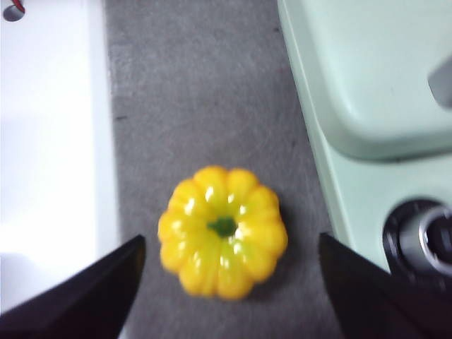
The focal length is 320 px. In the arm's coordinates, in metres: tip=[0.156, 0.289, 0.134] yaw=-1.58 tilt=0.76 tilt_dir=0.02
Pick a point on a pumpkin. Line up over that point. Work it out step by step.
Pumpkin: at (222, 229)
Going straight down, the gripper lands at: (234, 261)
Gap right in the image ~ -0.007 m
Gap up in the image ~ 0.019 m
Image right, in the arm's axes = (cos(yaw), sin(yaw)) = (cos(-1.58), sin(-1.58)) = (-0.009, -1.000)
Image up, in the arm's axes = (-sin(yaw), cos(yaw)) = (1.000, -0.009)
Move = gap right * image right + gap up * image up = -0.007 * (-0.009, -1.000) + 0.019 * (1.000, -0.009) = (0.019, 0.007) m
Target = tip + move = (0.156, 0.289) + (0.019, 0.007) = (0.175, 0.296) m
Length of the move = sqrt(0.019**2 + 0.007**2) = 0.02025 m
Lined up before moving (within 0.02 m)? 0.02025 >= 0.02, so no
